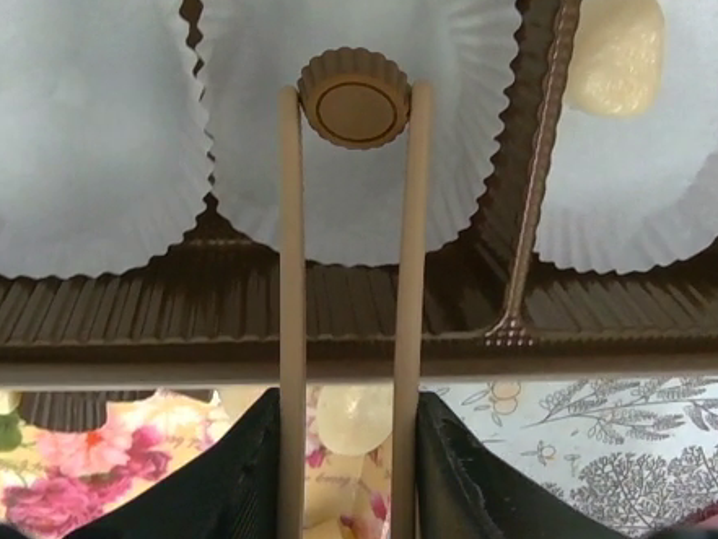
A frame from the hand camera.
If a hand at the photo's centre reaches for the white paper cup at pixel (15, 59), does it go left or right?

left

Consider two statements: the brown lid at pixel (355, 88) is to the right of the white paper cup, and the brown lid is to the left of the white paper cup. Which statement fails, the second claim or the first claim?

the second claim

